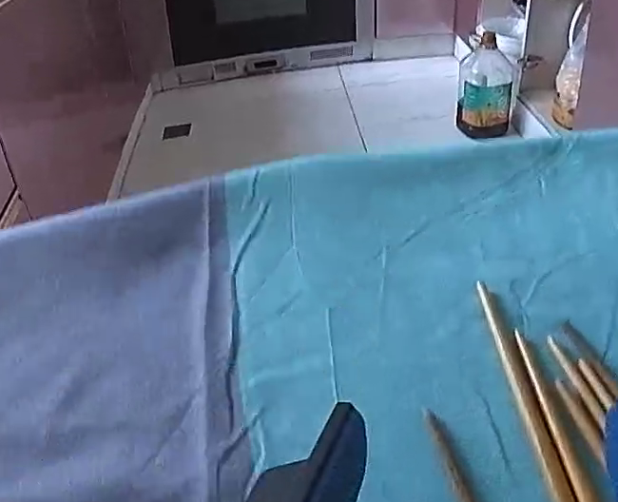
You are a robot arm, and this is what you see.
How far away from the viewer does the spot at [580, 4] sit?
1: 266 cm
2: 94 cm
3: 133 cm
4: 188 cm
3: 133 cm
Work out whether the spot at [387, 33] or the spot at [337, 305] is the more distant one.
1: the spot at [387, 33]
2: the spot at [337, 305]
1: the spot at [387, 33]
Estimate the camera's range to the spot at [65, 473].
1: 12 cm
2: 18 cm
2: 18 cm
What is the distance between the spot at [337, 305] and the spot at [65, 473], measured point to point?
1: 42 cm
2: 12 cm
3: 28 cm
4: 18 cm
2: 12 cm
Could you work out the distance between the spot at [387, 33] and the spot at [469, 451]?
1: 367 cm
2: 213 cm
2: 213 cm
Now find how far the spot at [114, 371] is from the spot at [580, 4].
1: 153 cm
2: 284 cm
1: 153 cm
